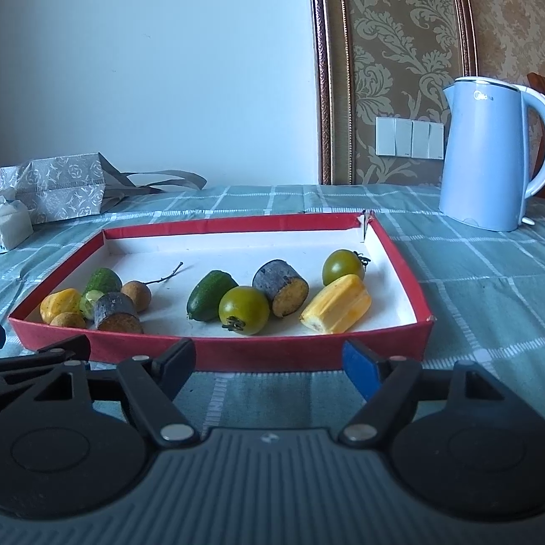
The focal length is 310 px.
Question: The blue kettle is the goal; which way does the dark sugarcane chunk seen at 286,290 move relative to the camera: farther or closer?
A) farther B) closer
Answer: A

Question: To reach the fruit-filled tray seen at 234,247, which is stationary, would the dark sugarcane chunk move closer to the camera or farther from the camera?
A) farther B) closer
Answer: A

Question: What horizontal direction, left or right, takes the fruit-filled tray seen at 234,247 to the blue kettle in this picture?
A) left B) right
Answer: B

Question: Pick right or left: where is the dark sugarcane chunk relative to the blue kettle in the photo?
A) right B) left
Answer: B

Question: The blue kettle won't move. To reach it, does the dark sugarcane chunk go up or down in the image?
A) up B) down
Answer: A

Question: Is the dark sugarcane chunk over 6 centimetres across?
A) Yes B) No
Answer: B

